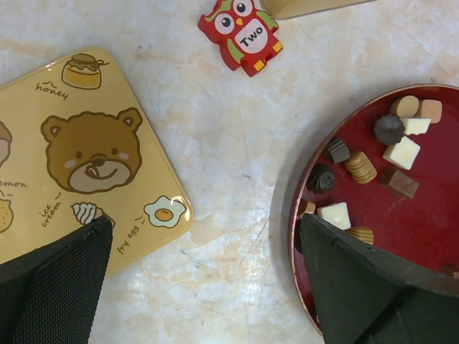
Would cropping away the right half of the photo leave the bear-printed tan lid in it? Format: JSON -> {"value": "yes"}
If this image were projected onto a see-through screen, is the bear-printed tan lid on the right or left for viewers on the projector's side? Format: JSON -> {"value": "left"}
